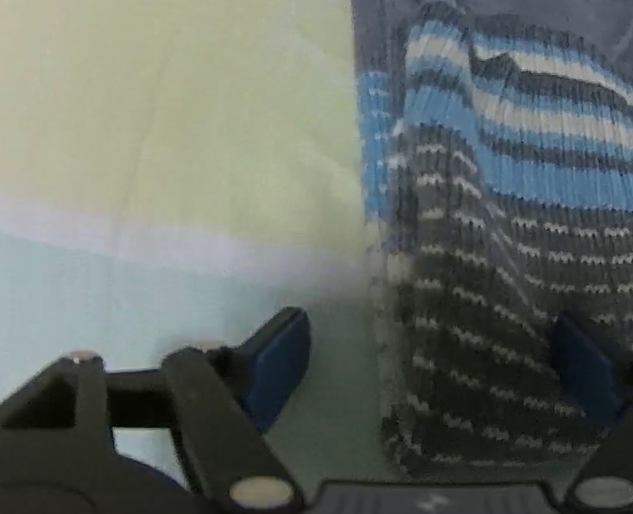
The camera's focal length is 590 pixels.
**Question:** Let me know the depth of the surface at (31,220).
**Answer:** 17.5 cm.

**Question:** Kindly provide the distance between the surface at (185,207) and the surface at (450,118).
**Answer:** 8.9 cm.

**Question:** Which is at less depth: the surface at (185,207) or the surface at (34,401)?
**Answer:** The surface at (34,401).

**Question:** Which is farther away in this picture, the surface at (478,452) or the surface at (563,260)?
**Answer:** The surface at (563,260).

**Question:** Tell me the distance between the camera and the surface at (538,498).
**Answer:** 5.8 cm.

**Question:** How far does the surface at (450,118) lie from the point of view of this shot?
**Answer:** 17.3 cm.

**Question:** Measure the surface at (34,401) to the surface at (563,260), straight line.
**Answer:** 15.4 cm.

